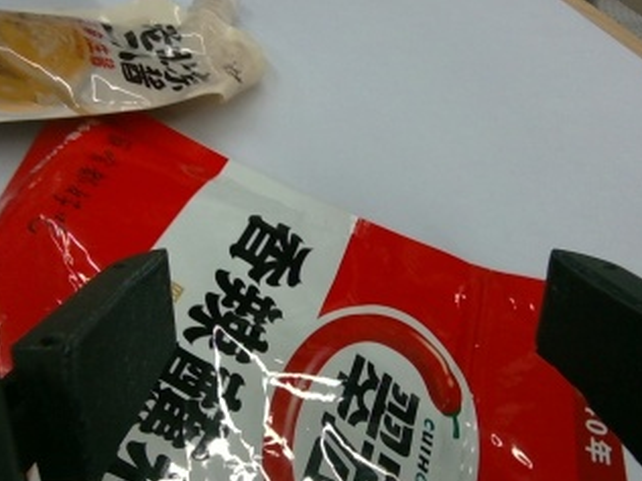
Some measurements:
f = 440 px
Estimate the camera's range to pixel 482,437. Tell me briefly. Roughly 13.9cm from the viewpoint.
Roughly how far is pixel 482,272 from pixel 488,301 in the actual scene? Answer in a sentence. My estimate is 1.3cm.
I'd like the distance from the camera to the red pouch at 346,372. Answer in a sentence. The camera is 14.3cm from the red pouch at 346,372.
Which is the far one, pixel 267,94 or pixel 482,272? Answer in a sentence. Pixel 267,94 is more distant.
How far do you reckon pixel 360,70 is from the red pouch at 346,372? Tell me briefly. roughly 16.8cm
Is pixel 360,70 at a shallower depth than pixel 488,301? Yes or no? no
